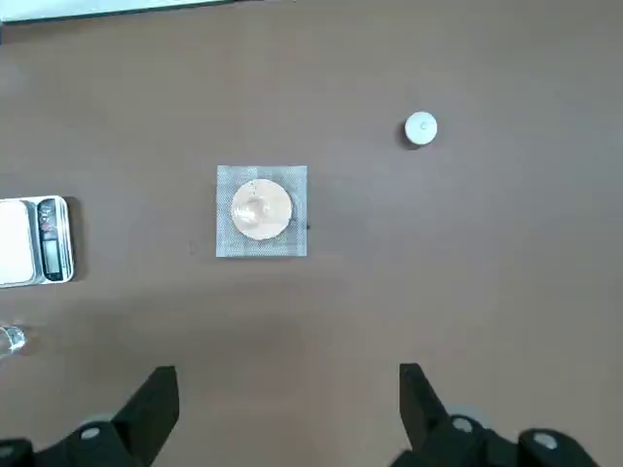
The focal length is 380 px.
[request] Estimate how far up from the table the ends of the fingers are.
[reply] approx. 49.2 cm
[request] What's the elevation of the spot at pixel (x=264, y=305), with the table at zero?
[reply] approx. 0.0 cm
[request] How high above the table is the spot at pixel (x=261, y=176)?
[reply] approx. 12.3 cm
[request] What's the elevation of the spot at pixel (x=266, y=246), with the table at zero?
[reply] approx. 12.4 cm
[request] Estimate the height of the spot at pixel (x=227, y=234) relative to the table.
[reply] approx. 12.5 cm
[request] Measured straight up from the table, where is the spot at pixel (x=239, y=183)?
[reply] approx. 12.4 cm
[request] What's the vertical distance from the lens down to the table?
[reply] approx. 64.6 cm
